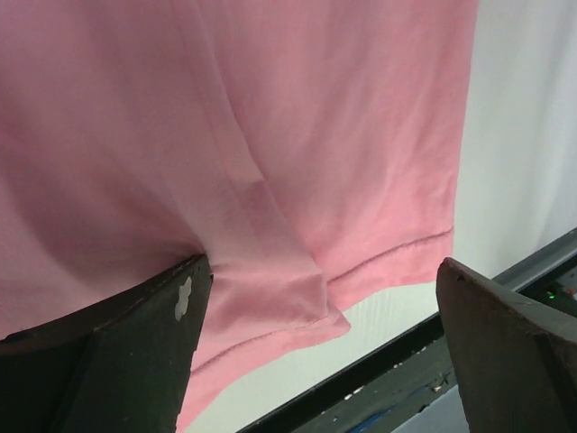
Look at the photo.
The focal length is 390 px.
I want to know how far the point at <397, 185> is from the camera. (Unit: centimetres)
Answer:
18 centimetres
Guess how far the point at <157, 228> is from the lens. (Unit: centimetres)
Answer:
14 centimetres
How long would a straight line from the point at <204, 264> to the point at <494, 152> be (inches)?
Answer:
7 inches
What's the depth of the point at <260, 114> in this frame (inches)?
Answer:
5 inches
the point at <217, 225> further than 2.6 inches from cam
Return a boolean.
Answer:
True
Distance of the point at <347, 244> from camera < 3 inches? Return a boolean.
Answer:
False
